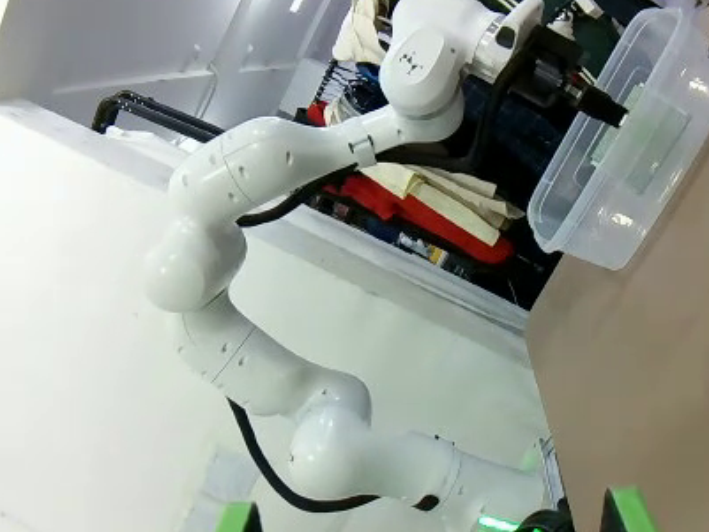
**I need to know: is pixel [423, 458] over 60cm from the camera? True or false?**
true

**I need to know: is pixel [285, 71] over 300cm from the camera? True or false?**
true

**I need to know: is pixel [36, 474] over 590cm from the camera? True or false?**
false

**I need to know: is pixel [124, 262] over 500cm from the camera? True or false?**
false

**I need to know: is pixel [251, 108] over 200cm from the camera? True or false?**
true

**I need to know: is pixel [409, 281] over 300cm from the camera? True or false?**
false

